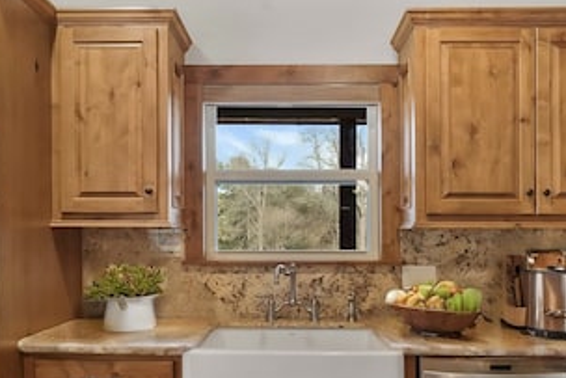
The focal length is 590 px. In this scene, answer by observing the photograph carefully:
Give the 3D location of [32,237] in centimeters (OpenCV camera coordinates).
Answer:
(-102, 20, 237)

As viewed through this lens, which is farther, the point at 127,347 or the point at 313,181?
the point at 313,181

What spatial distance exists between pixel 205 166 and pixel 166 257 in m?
0.50

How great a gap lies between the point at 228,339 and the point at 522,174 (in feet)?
4.83

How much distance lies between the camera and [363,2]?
302cm

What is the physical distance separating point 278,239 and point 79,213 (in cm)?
98

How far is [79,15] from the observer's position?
2.64m

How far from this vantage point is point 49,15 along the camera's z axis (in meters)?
2.60

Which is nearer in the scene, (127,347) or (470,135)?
(127,347)

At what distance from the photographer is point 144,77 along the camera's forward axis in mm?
2632

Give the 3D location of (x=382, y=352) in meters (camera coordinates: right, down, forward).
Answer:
(0.38, 0.63, 2.18)

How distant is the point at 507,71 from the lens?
2.60 meters

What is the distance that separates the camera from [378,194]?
2969mm

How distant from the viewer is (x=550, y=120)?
2.57m

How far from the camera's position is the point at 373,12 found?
3.01 metres

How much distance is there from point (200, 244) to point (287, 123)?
76 centimetres

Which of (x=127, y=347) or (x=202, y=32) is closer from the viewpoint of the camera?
(x=127, y=347)

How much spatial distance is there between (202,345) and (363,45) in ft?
5.47

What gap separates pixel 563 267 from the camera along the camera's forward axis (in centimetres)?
256

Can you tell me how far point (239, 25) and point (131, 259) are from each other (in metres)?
1.28

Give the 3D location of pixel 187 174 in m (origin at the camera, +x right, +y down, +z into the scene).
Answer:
(-0.48, -0.07, 2.95)
